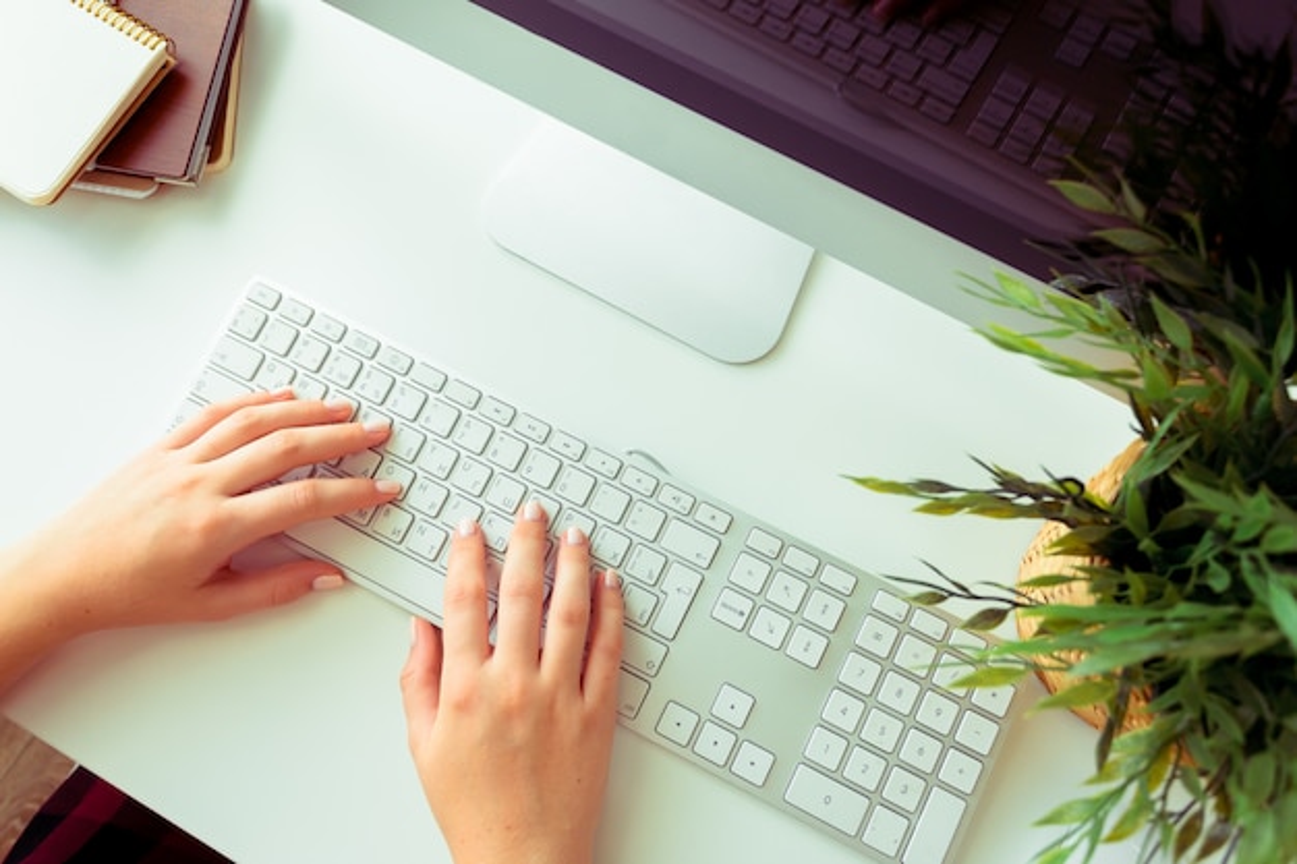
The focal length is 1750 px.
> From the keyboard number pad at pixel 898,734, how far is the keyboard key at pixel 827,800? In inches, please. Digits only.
1.7
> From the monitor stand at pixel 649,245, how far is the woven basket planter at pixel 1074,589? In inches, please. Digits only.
10.8
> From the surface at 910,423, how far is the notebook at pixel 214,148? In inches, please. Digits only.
14.9
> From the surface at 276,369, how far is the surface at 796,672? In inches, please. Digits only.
11.4
